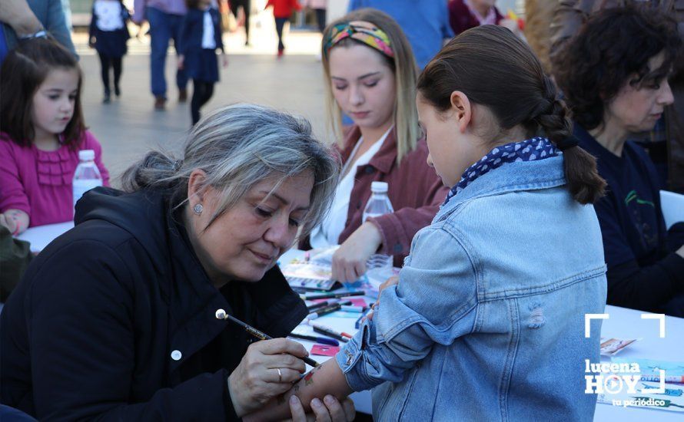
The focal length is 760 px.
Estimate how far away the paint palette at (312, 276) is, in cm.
259.8
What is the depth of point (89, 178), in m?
3.270
